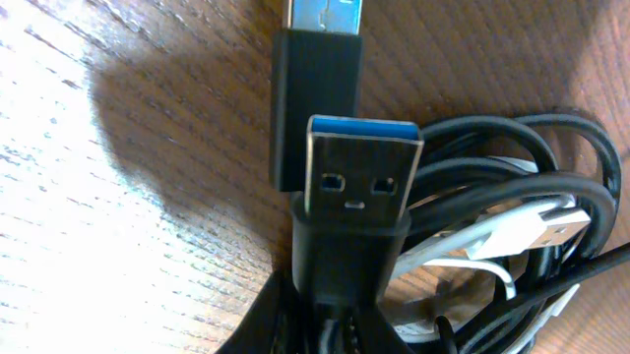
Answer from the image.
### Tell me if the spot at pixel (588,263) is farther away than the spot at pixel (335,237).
Yes.

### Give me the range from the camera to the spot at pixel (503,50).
About 76 mm.

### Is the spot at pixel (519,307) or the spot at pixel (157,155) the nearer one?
The spot at pixel (157,155).

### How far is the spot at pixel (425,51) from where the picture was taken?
About 71 mm.

